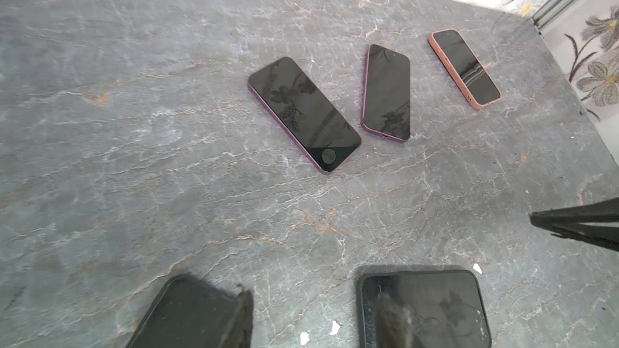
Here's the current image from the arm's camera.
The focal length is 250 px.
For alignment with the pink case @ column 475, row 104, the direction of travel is right.
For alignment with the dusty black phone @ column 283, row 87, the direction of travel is left.
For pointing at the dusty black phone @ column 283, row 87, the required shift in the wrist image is up.
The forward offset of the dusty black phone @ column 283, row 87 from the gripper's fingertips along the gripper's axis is 24.7 cm.
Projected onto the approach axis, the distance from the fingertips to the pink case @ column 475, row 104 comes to 33.5 cm.
